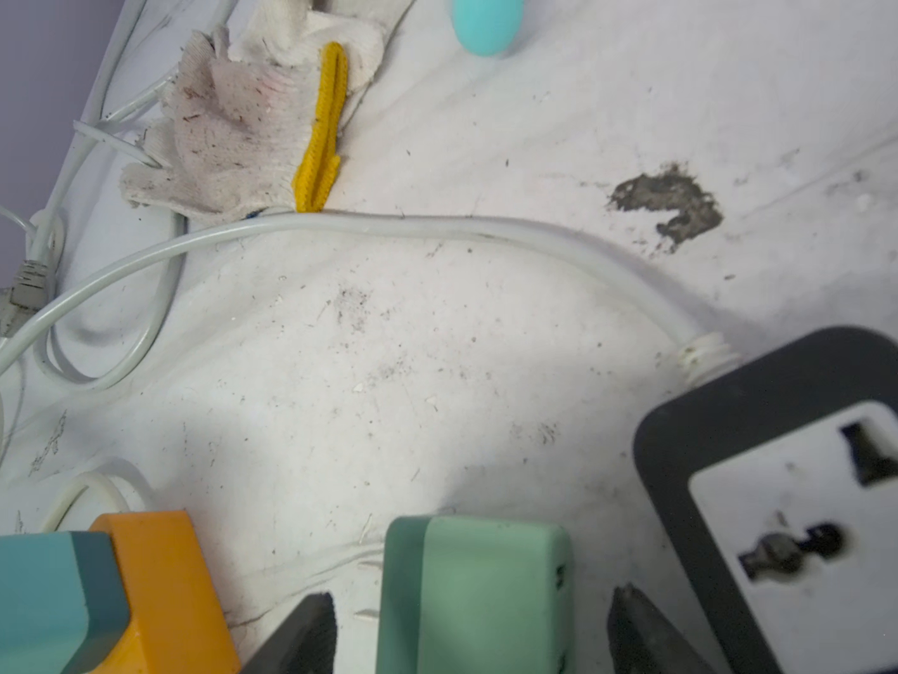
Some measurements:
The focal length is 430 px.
From the camera's view, which side of the gripper is the black power strip at 789,376 on, left or right? -> right
If I'm looking into the lens and want the green plug at 478,619 moved next to the black power strip at 789,376, do I move it to my left or right? -> left
To push the teal plug at 4,612 toward the orange power strip at 175,593, should I put my hand on the left or right side of the teal plug at 4,612, as seen from the camera? -> left
Which side of the orange power strip at 175,593 is its far side from the gripper, right or left, as the camera sees it? -> left
Which one, the green plug at 478,619 or the teal plug at 4,612, is not the leftmost of the two? -> the green plug
Would the orange power strip at 175,593 need a longer hook than the green plug at 478,619 to pull it in to the camera? -> yes
